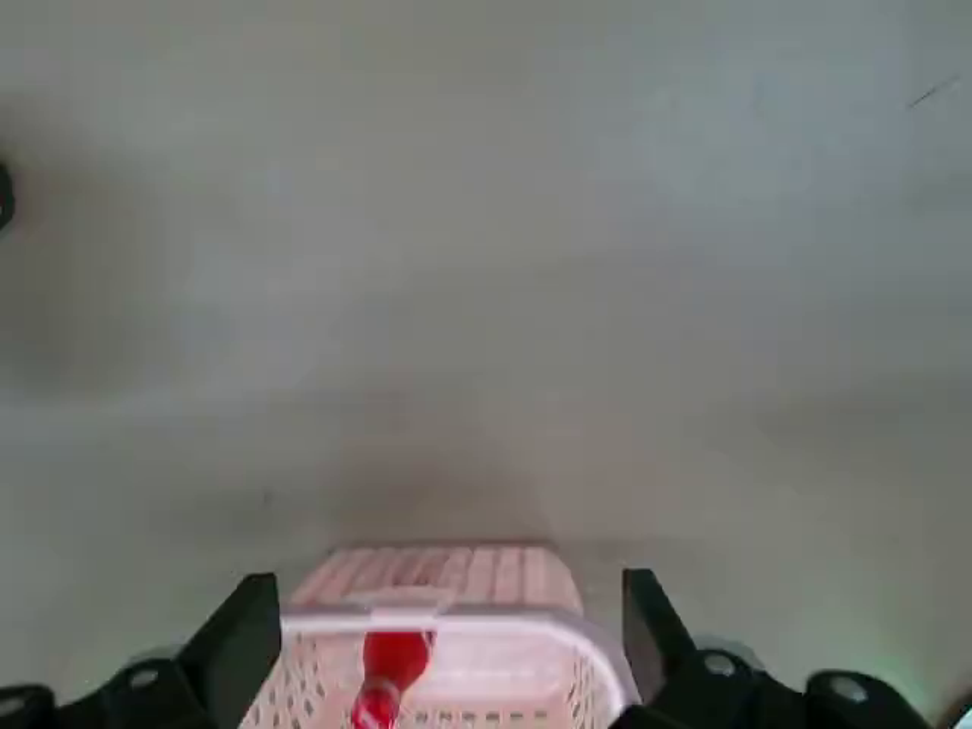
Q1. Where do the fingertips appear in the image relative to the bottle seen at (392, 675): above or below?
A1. above

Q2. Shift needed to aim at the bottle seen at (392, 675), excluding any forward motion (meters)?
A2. left: 0.060 metres, down: 0.195 metres

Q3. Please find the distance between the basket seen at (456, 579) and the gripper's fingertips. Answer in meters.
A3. about 0.323 metres

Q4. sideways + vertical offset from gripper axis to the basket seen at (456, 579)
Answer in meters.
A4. left: 0.017 metres, down: 0.145 metres

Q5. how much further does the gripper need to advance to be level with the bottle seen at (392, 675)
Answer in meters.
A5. about 0.241 metres

